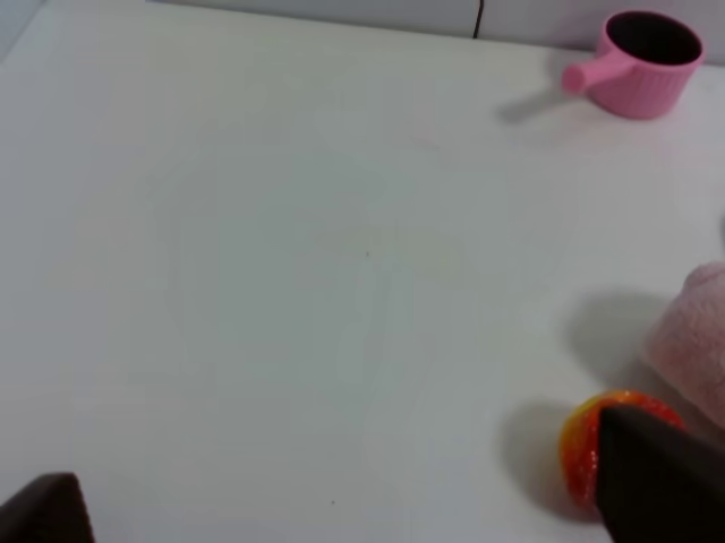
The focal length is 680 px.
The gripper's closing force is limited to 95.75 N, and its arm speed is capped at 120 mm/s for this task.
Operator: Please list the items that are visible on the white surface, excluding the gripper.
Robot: Pink cup, red-and-yellow round object, fuzzy pink item
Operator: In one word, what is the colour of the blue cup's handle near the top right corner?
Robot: Pink
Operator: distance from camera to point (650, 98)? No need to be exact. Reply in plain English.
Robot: Relative to the camera, point (650, 98) sits at a depth of 24 inches.
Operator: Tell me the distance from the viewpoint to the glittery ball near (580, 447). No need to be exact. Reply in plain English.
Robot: Looking through the camera, the glittery ball near (580, 447) is about 14 inches away.
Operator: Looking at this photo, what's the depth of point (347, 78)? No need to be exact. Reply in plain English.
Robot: The distance from the camera to point (347, 78) is 25 inches.
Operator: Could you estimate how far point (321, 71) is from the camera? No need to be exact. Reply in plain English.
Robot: Looking through the camera, point (321, 71) is about 25 inches away.
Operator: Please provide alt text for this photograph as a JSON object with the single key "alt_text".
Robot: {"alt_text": "A mostly empty white tabletop with a few objects along its right side, seen between dark gripper tips."}
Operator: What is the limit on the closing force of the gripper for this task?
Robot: 95.75 N
